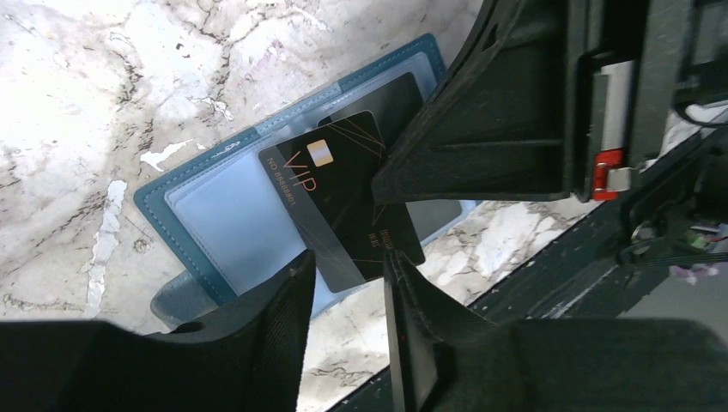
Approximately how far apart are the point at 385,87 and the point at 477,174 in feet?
0.201

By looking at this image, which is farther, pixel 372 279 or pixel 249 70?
pixel 372 279

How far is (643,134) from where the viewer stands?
117mm

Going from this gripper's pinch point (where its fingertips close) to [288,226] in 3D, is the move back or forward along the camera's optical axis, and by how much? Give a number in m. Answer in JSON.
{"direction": "forward", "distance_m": 0.030}

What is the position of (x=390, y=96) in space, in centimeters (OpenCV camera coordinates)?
(1.1, -5.5, 17.9)

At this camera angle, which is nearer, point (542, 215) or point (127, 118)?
point (127, 118)

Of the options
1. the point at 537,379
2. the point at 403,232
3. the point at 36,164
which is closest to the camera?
the point at 537,379

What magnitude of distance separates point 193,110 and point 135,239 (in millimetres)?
60

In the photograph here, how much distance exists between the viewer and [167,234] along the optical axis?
0.516 feet

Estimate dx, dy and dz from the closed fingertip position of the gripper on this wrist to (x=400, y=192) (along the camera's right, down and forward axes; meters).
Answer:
(0.022, -0.027, 0.018)

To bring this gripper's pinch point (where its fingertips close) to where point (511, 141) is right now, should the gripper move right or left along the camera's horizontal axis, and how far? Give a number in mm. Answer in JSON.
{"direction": "right", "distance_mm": 62}

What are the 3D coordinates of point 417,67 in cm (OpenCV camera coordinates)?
(2.5, -7.0, 18.3)

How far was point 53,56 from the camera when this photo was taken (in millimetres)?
131

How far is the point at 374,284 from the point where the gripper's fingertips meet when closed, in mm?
74

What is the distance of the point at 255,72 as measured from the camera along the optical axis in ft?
0.523

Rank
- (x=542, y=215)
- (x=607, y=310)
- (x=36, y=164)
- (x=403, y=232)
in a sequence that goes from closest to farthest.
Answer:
(x=36, y=164) < (x=403, y=232) < (x=542, y=215) < (x=607, y=310)

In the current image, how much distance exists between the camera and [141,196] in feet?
0.501

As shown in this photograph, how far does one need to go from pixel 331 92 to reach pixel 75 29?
97mm

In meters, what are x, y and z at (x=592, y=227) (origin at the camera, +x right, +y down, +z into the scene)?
(0.177, 0.013, 0.291)

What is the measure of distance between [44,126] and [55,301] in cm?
7.1

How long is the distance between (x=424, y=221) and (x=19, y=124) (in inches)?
7.03

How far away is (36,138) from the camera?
5.31 inches

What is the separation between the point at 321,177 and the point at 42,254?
0.378 ft

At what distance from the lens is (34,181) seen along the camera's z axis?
0.453 ft

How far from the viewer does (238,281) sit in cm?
17.5

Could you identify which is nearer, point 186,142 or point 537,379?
point 537,379

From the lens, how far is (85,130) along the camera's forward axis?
0.460 feet
